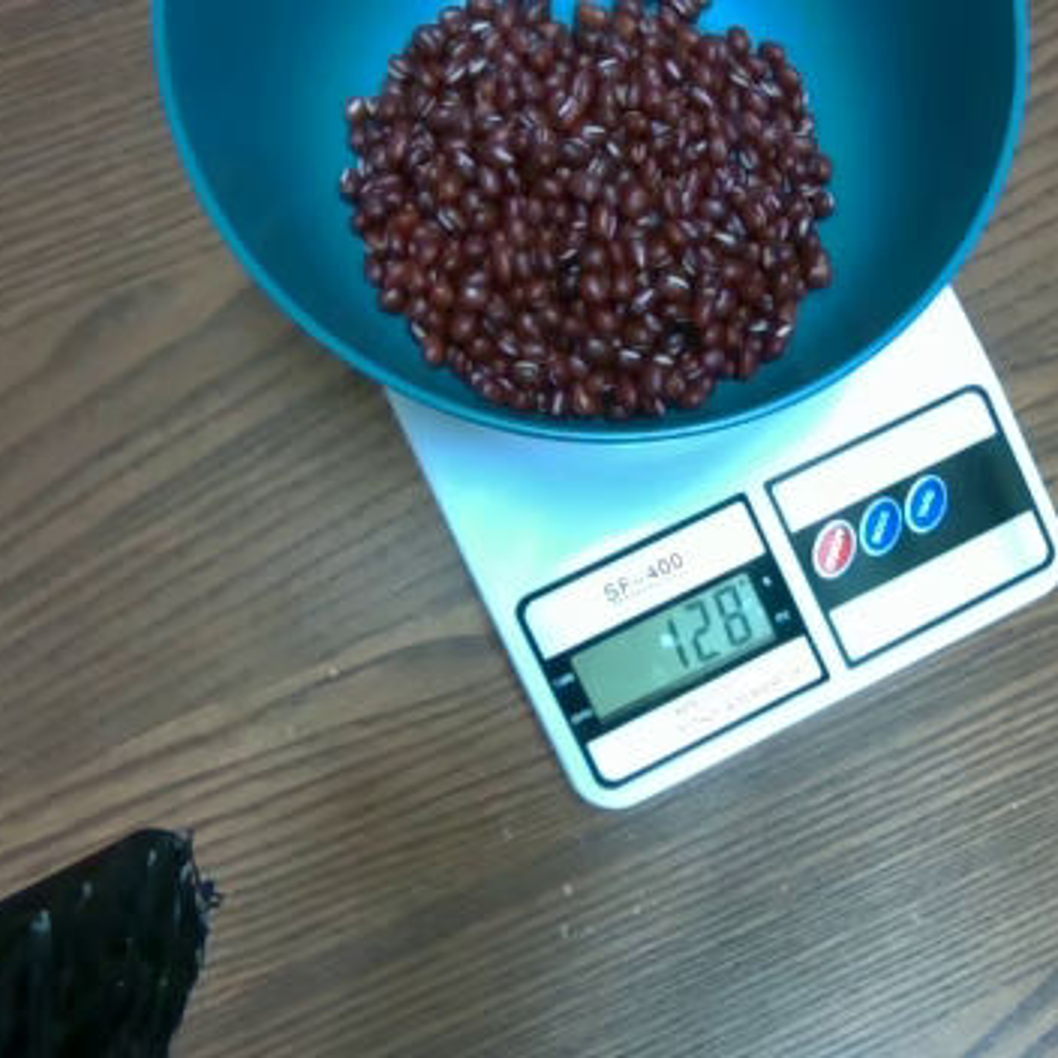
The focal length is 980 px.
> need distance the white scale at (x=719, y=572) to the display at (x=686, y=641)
2.0 centimetres
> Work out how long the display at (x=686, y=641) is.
5.2 centimetres
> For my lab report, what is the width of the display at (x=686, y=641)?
1.9 centimetres
